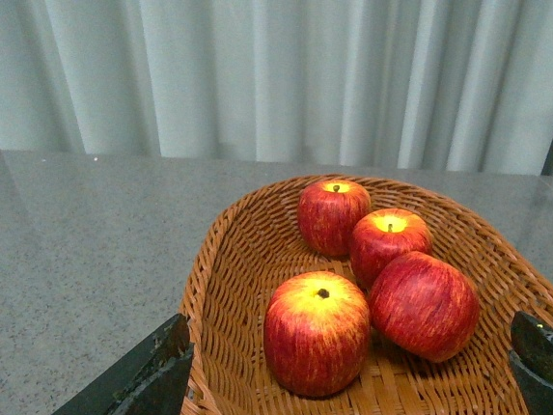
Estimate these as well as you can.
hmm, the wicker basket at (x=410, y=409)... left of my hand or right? Right
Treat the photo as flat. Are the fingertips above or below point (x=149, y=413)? Above
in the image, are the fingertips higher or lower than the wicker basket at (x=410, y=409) Higher
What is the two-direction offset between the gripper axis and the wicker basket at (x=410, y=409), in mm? 52 millimetres to the right, 142 millimetres down
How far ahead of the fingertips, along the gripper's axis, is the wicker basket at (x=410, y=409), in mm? Roughly 71 millimetres
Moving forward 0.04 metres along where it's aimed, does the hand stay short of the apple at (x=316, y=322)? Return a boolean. True
